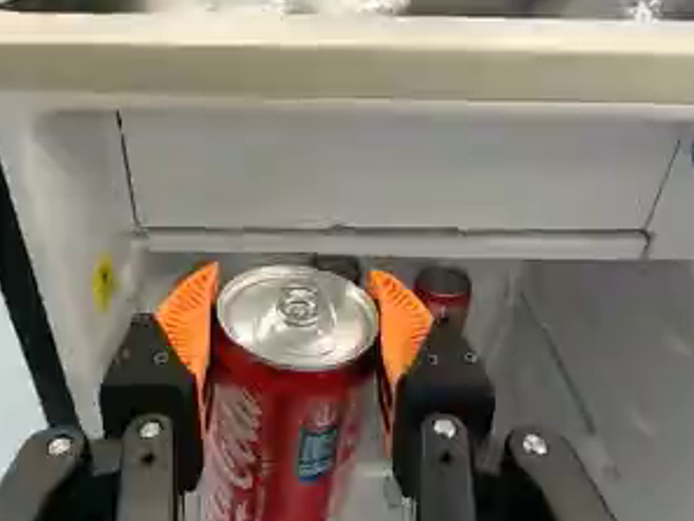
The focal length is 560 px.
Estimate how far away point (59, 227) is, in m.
0.28
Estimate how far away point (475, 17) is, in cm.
25.3
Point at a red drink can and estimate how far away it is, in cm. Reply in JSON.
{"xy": [445, 288], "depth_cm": 55.8}
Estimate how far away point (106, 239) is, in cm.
33.6
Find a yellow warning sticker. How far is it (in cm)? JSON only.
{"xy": [106, 283], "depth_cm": 33.9}
